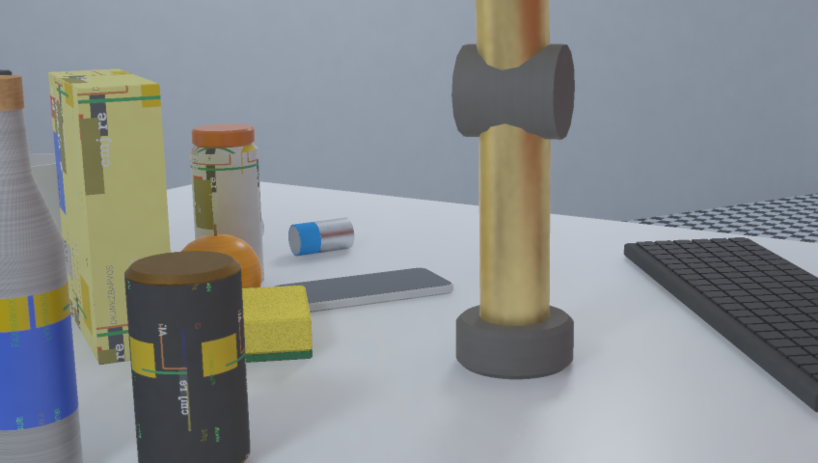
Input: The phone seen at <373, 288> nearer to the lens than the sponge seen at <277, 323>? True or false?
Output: false
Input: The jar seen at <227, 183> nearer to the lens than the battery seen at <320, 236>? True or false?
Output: true
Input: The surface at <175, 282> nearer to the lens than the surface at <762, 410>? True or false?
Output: true
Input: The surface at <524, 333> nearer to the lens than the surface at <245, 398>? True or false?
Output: false
